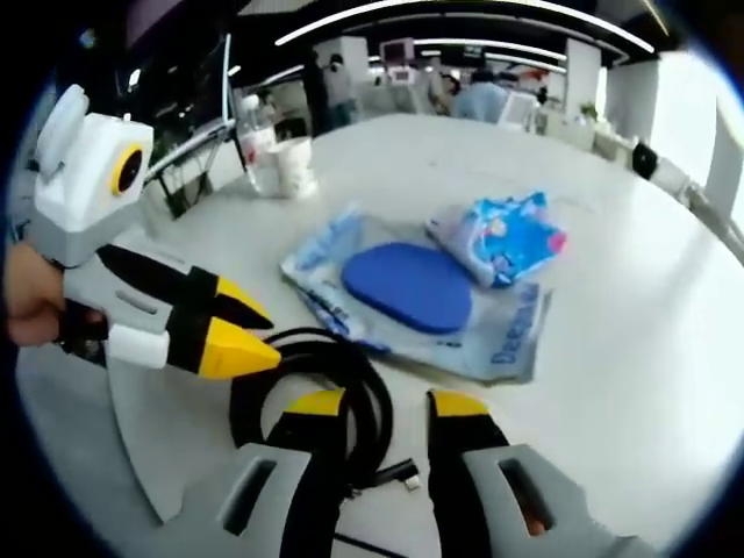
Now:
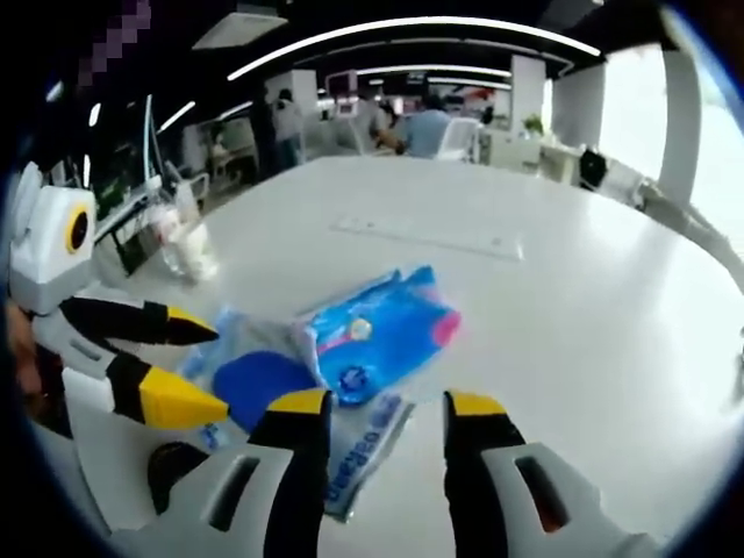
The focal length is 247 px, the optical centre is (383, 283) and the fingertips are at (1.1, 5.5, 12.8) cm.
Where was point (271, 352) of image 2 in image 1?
[405, 244]
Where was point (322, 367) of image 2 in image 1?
[474, 250]
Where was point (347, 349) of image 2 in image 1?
[489, 240]
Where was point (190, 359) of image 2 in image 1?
[304, 253]
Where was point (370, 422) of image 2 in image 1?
[521, 300]
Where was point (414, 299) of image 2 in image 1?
[531, 215]
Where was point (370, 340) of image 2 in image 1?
[505, 237]
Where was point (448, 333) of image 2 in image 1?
[558, 245]
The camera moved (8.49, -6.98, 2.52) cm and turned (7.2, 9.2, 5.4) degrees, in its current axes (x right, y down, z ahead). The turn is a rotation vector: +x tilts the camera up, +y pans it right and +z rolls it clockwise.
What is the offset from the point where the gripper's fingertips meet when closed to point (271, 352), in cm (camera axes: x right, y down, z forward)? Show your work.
Same point in image 1: (405, 244)
Lens distortion: too large to triangulate
Depth ≈ 19.7 cm
Right of the camera ≈ -9.9 cm
Down from the camera ≈ 6.2 cm
Offset = (right, down, depth) - fingertips = (-9.9, 6.2, 19.7) - (1.1, 5.5, 12.8) = (-11.0, 0.7, 6.9) cm
Between the fingers? no
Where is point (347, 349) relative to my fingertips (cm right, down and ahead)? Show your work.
Same point in image 1: (489, 240)
Lens distortion: too large to triangulate
Depth ≈ 18.6 cm
Right of the camera ≈ -2.8 cm
Down from the camera ≈ 5.1 cm
Offset = (right, down, depth) - fingertips = (-2.8, 5.1, 18.6) - (1.1, 5.5, 12.8) = (-3.9, -0.4, 5.8) cm
Between the fingers? no
